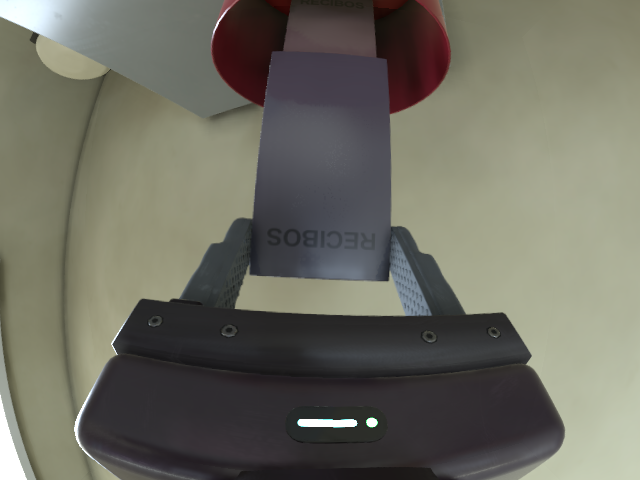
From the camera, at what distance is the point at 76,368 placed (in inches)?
27.69

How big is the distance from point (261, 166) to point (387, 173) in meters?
0.069

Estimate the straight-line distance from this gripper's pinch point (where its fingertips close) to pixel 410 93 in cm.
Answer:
14.5

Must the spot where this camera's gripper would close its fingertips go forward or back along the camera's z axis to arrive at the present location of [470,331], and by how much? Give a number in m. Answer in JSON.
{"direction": "back", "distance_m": 0.092}

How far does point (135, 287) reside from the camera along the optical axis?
1.800 feet

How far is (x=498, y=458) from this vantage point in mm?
40

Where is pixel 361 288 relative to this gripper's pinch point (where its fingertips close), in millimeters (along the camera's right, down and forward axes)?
(49, 59, 187)

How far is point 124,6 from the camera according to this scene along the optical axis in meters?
0.200

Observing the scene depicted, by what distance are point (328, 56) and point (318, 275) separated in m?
0.135

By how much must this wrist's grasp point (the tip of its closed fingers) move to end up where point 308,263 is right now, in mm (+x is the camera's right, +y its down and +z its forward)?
(-6, 13, -10)

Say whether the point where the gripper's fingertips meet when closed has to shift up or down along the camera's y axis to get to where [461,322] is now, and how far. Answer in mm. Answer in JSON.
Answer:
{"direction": "down", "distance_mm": 24}

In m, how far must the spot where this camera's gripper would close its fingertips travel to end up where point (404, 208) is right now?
0.205

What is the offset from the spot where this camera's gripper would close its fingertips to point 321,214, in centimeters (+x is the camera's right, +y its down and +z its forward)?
(0.0, -1.2, -0.8)

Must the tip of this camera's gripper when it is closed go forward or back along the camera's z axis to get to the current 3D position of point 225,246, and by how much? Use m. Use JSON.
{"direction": "back", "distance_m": 0.036}

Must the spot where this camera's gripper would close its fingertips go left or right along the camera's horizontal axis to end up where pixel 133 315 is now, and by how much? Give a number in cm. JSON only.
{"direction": "left", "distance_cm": 5.1}

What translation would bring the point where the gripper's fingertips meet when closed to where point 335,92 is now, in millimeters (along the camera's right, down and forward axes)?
(9, -86, -2)

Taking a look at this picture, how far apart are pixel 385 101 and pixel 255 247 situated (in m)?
0.114

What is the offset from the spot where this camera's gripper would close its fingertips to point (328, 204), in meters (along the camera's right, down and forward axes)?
(0.004, -0.018, -0.007)

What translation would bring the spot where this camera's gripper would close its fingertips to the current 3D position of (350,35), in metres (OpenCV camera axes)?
(0.024, -0.167, 0.042)

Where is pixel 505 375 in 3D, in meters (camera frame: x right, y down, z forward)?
(0.045, 0.033, 0.057)
